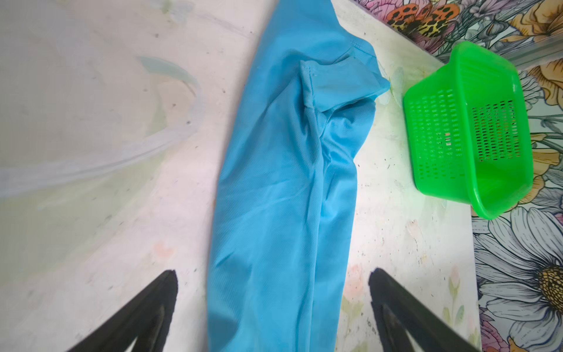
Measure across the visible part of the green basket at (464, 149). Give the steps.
Physical span ~ 24.1 cm
Edges: (456, 46), (480, 216)
Span in pixels = sqrt((480 - 456)**2 + (216 - 46)**2) = 172 px
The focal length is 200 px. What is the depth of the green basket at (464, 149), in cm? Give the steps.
Distance from the camera = focal length * physical span / span in pixels = 200 * 24.1 / 172 = 28.0 cm
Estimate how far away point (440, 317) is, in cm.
39.7
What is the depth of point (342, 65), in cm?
26.4
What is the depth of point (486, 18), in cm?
40.5
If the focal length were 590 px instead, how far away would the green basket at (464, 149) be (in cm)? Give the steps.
Distance from the camera = focal length * physical span / span in pixels = 590 * 24.1 / 172 = 82.7 cm
